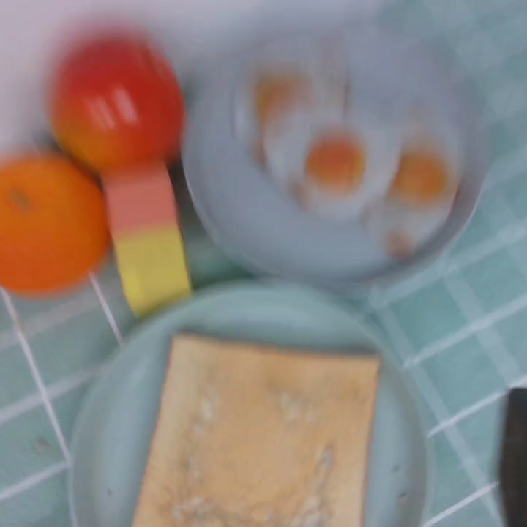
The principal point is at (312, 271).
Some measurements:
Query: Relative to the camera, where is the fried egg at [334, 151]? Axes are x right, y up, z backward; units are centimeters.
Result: (1.3, 8.1, -44.1)
